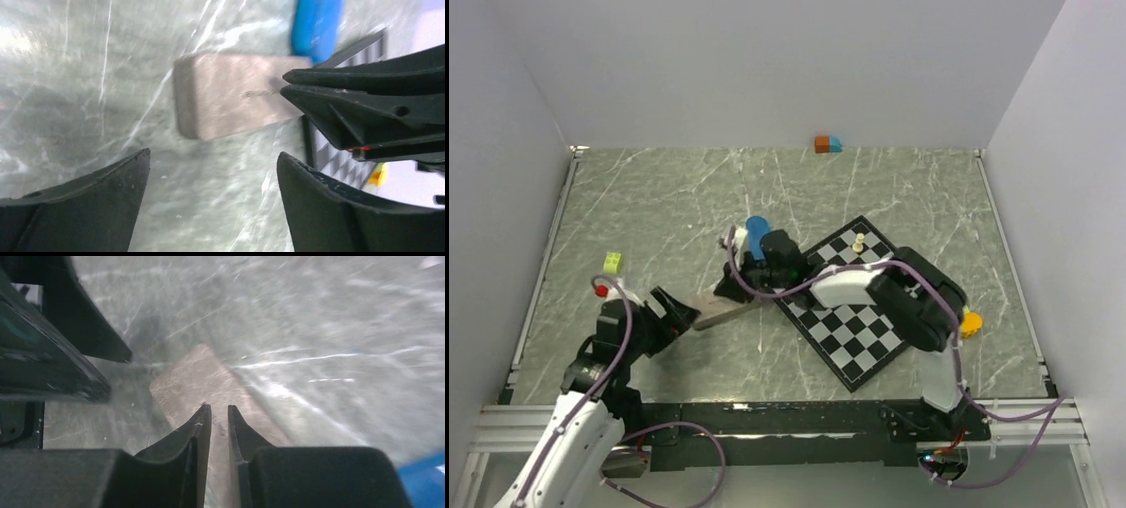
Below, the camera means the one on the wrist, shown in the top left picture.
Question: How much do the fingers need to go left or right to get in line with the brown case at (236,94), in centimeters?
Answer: Right by 1.7 cm.

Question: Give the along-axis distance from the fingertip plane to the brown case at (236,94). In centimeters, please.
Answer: 5.8 cm.

